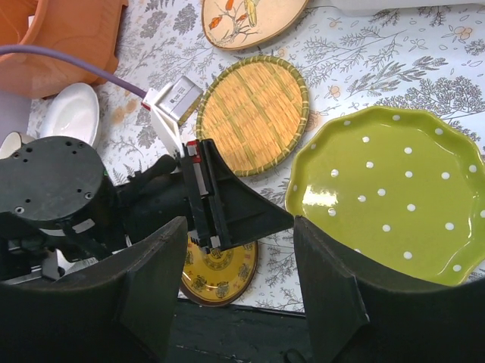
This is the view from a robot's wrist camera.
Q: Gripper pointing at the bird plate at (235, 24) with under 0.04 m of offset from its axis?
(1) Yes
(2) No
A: (2) No
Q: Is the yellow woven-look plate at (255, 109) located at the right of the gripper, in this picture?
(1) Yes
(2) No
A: (1) Yes
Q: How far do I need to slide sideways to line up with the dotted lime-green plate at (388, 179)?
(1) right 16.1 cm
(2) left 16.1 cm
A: (1) right 16.1 cm
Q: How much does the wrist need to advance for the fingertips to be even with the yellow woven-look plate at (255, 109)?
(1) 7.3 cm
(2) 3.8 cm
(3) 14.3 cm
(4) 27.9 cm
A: (4) 27.9 cm
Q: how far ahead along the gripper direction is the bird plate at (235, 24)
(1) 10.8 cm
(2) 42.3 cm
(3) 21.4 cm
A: (2) 42.3 cm
